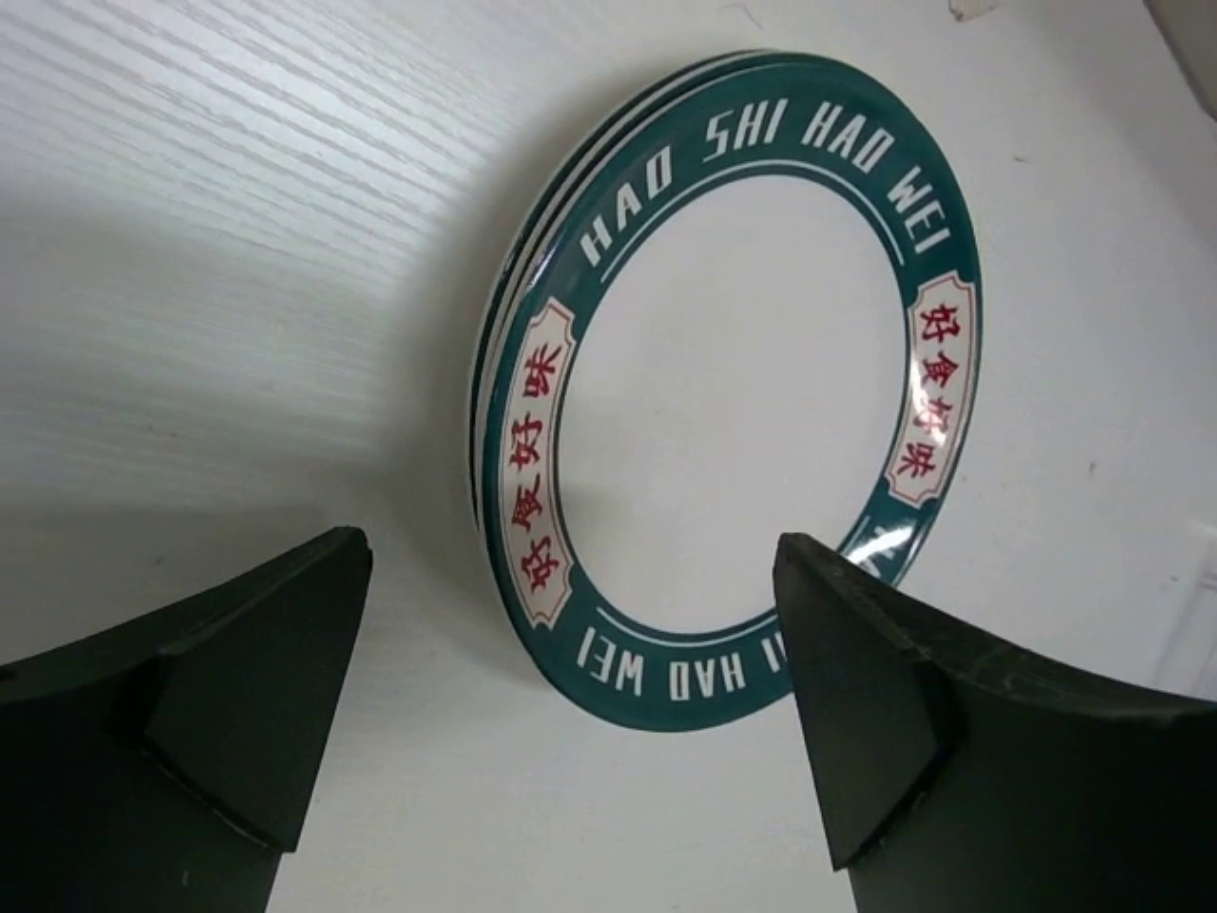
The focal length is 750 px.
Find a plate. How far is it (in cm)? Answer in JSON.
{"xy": [729, 153], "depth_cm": 18.4}
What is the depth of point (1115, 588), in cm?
47.7
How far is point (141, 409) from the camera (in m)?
0.14
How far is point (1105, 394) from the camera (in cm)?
38.1
